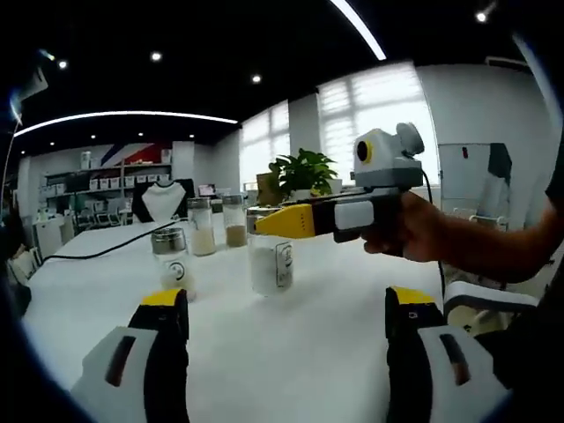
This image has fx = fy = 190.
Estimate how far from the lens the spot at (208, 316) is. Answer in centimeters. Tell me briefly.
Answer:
From the viewpoint of this photo, the spot at (208, 316) is 16.1 centimeters away.
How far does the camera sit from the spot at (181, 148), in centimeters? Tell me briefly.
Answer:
The z-distance from the camera to the spot at (181, 148) is 444.2 centimeters.
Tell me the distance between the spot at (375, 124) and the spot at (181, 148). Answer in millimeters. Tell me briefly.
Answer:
The distance from the spot at (375, 124) to the spot at (181, 148) is 4861 millimeters.
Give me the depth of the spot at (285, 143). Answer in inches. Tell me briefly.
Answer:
The camera is separated from the spot at (285, 143) by 128.4 inches.
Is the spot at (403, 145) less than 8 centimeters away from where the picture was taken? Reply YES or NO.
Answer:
NO
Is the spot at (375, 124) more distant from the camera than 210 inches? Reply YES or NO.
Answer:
NO
